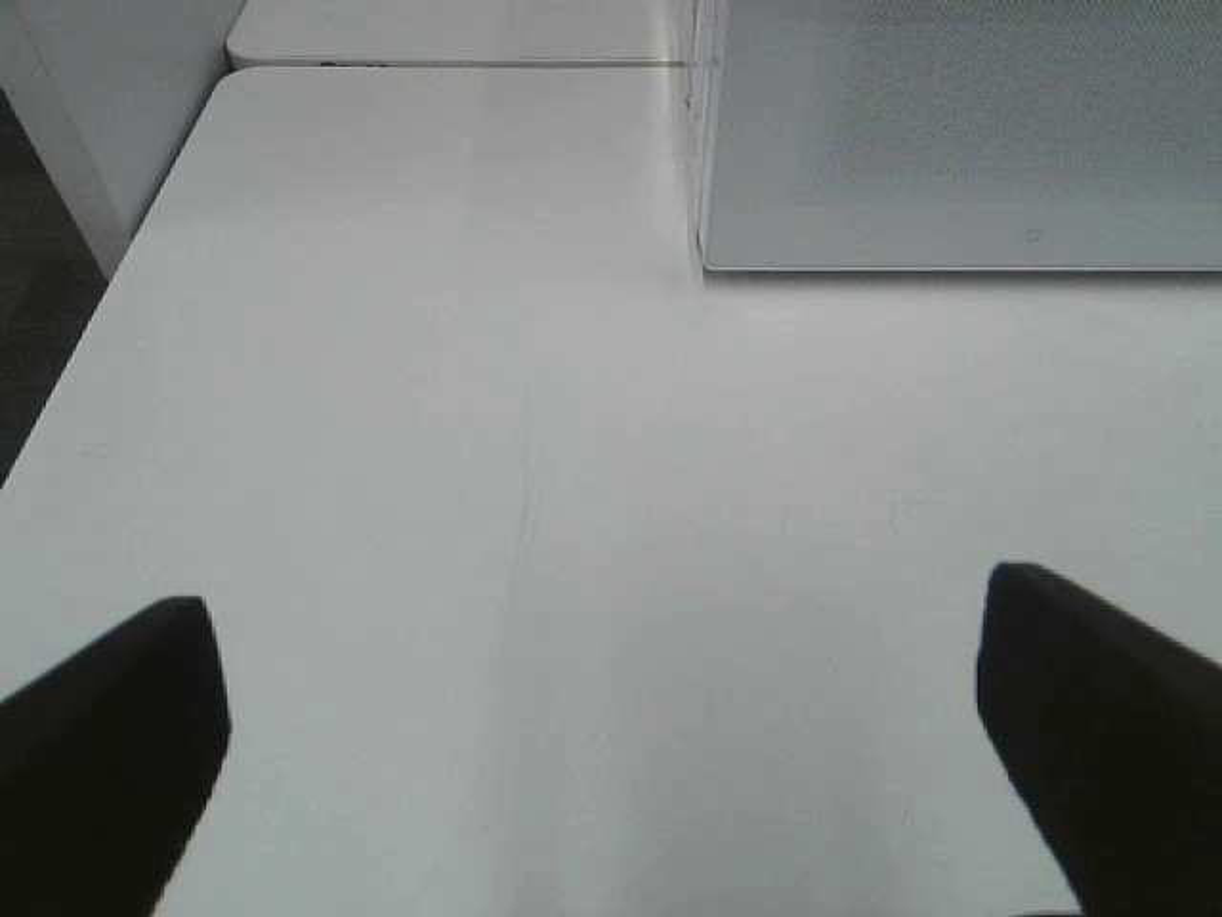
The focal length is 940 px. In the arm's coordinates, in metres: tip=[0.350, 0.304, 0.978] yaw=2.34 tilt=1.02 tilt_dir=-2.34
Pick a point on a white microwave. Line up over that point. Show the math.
White microwave: at (875, 134)
Spot straight below the gripper: below the image
Error right in the image ≈ 0.125 m
Error up in the image ≈ 0.342 m
Image right, in the arm's axes = (cos(yaw), sin(yaw)) = (cos(2.34), sin(2.34)) = (-0.696, 0.718)
Image up, in the arm's axes = (-sin(yaw), cos(yaw)) = (-0.718, -0.696)
Move = error right · image right + error up · image up = 0.125 · (-0.696, 0.718) + 0.342 · (-0.718, -0.696) = (-0.333, -0.148) m
New position = tip + move = (0.350, 0.304) + (-0.333, -0.148) = (0.017, 0.156) m
Distance to move = √((-0.333)² + (-0.148)²) = 0.364 m
Already lined up (within 0.02 m)? 0.364 ≥ 0.02, so no
